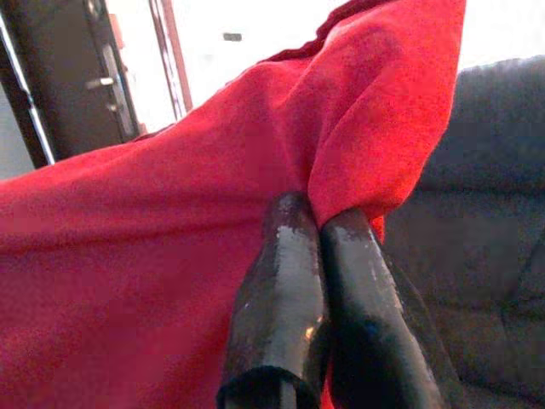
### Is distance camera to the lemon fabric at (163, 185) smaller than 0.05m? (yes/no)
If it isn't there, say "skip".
skip

### At which pixel can you see any fabric, and how far away, in m? If it isn't there, say "skip".
(171, 256), 0.108m

